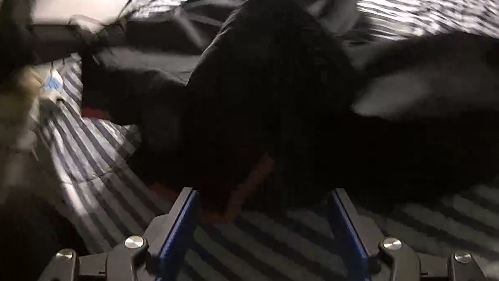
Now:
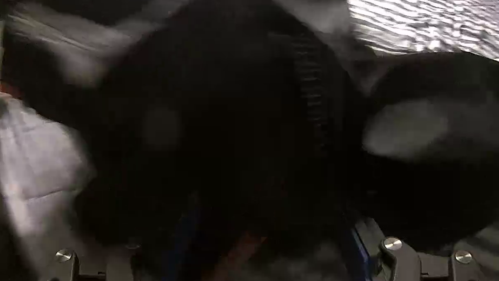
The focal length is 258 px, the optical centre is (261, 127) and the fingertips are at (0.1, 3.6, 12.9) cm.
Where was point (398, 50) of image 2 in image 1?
[399, 35]
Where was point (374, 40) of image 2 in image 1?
[377, 29]
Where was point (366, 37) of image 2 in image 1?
[370, 27]
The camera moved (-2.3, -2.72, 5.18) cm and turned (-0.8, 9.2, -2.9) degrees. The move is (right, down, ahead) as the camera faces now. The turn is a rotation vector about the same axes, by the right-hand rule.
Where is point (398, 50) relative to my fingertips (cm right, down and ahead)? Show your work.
In image 1: (399, 35)
Lens distortion: too large to triangulate
Depth by eye ≈ 28.4 cm
Right of the camera ≈ 17.4 cm
Down from the camera ≈ -9.8 cm
Offset = (right, down, depth) - fingertips = (17.4, -9.8, 28.4) - (0.1, 3.6, 12.9) = (17.3, -13.4, 15.5) cm
Would closing now pinch that exact spot? no
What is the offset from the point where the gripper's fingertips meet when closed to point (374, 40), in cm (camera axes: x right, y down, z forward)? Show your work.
In image 1: (377, 29)
Lens distortion: too large to triangulate
Depth by eye ≈ 29.7 cm
Right of the camera ≈ 14.5 cm
Down from the camera ≈ -11.2 cm
Offset = (right, down, depth) - fingertips = (14.5, -11.2, 29.7) - (0.1, 3.6, 12.9) = (14.4, -14.8, 16.8) cm
Would closing now pinch that exact spot? no
